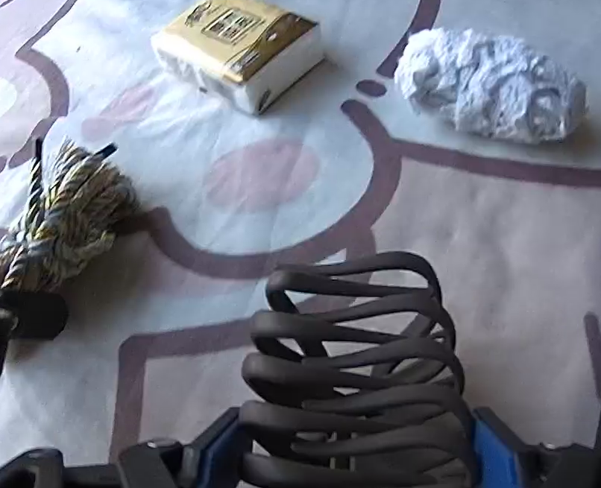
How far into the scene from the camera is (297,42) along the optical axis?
252mm

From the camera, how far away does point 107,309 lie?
0.220m

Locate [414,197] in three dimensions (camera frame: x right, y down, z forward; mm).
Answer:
(47, -20, 228)

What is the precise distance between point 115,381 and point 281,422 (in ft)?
0.367

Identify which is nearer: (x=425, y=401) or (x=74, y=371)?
(x=425, y=401)

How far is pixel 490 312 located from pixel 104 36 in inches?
11.01

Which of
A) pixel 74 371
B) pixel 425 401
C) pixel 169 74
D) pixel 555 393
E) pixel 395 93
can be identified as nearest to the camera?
pixel 425 401

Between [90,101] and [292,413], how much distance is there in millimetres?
237

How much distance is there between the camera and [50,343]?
0.713 ft

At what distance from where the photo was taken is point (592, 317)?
192 millimetres

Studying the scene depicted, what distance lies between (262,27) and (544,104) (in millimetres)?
137

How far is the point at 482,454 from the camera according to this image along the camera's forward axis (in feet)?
0.357

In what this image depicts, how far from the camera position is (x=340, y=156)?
0.798 feet

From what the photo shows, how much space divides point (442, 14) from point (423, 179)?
4.78 inches

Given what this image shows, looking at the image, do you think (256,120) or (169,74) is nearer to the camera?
(256,120)

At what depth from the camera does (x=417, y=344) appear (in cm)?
12.2

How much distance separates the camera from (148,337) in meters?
0.212

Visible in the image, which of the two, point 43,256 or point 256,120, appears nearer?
point 43,256

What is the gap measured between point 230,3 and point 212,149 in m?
0.085

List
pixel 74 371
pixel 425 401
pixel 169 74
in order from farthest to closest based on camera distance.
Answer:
pixel 169 74, pixel 74 371, pixel 425 401

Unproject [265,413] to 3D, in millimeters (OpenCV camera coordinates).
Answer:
(-8, 37, 119)

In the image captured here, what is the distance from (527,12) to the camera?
0.286 meters

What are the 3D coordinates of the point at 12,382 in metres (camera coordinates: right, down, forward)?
(-0.125, 0.057, 0.211)
